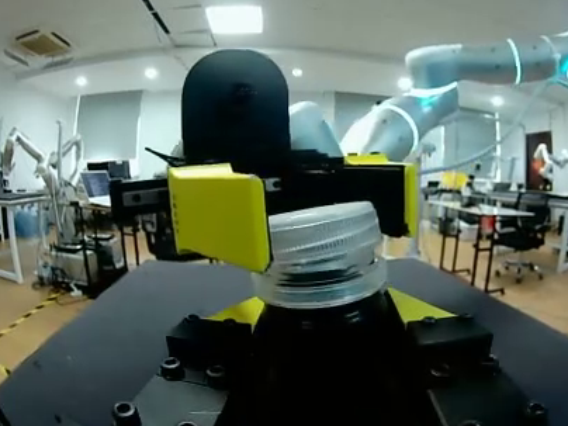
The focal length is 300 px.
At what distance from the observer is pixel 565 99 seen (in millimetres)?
3306

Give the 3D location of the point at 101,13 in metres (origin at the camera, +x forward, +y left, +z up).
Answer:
(2.033, 1.897, 1.843)

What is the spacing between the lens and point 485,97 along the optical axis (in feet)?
12.721

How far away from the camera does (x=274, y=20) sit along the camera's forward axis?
251.3 cm

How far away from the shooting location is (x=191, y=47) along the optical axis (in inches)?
122.46

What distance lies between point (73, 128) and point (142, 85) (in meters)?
1.889

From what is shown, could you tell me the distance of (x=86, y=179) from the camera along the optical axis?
179.6 centimetres

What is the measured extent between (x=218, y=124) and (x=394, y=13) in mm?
2843

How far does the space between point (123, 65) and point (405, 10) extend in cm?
359.6

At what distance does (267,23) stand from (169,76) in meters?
2.077

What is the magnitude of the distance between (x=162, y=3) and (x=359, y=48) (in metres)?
2.292

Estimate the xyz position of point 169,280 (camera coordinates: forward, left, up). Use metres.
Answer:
(0.574, 0.237, -0.142)

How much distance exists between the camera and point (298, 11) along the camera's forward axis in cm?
232.9

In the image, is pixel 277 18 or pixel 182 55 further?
pixel 182 55

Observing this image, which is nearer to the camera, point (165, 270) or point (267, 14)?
point (165, 270)

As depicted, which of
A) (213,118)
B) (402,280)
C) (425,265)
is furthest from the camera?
(425,265)

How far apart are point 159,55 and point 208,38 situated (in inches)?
28.65

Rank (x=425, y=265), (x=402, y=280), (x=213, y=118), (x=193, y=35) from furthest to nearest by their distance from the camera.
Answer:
1. (x=193, y=35)
2. (x=425, y=265)
3. (x=402, y=280)
4. (x=213, y=118)

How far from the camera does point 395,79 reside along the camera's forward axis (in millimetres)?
3699

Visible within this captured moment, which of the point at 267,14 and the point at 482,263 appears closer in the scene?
the point at 267,14

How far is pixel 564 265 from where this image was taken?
229.7 cm

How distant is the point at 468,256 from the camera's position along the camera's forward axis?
315.6 centimetres

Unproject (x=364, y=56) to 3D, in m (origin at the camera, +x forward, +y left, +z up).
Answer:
(3.262, -0.981, 1.948)
